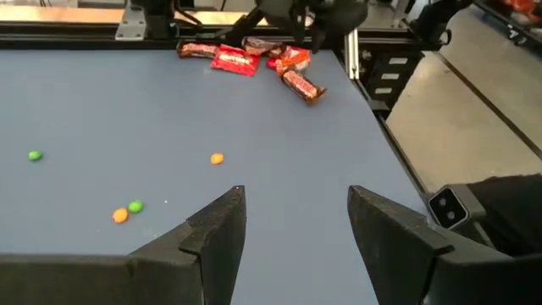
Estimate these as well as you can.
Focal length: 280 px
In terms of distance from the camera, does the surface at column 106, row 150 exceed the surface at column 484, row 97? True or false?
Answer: false
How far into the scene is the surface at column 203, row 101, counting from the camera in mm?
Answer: Somewhere near 452 millimeters.
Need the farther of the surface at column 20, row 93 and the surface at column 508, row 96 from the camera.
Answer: The surface at column 508, row 96 is the more distant one.
